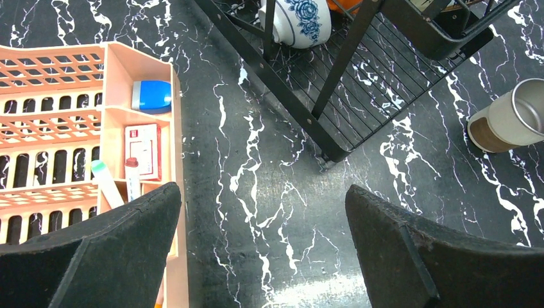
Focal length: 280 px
[request] How far into the scene is pixel x=439, y=233, counting from the camera? Answer in a sentence.
[reply] Along the camera's viewing axis, pixel x=439, y=233 is 8.1 cm out.
[request] From this vantage point, how far off is pixel x=220, y=142? Answer in a sentence.
[reply] Pixel x=220, y=142 is at a depth of 38.2 cm.
[request] How much extra distance from the camera does pixel x=245, y=233 have compared with pixel x=387, y=217? Answer in a sentence.
[reply] In this image, pixel x=245, y=233 is behind pixel x=387, y=217 by roughly 25.0 cm.
[request] how far away is pixel x=92, y=221 from the camera in this shot
Answer in a sentence.
[reply] Pixel x=92, y=221 has a depth from the camera of 8.9 cm.
[request] i need the depth for pixel x=299, y=51
Answer in a sentence.
[reply] From the lens, pixel x=299, y=51 is about 42.9 cm away.
[request] How far back from the lens is pixel x=455, y=104? Answer in a sentence.
[reply] From the viewpoint of this photo, pixel x=455, y=104 is 41.6 cm away.
[request] What's the spatial distance between pixel x=245, y=233 and pixel x=92, y=221? Answer in a sentence.
[reply] distance from pixel x=245, y=233 to pixel x=92, y=221 is roughly 27.3 cm
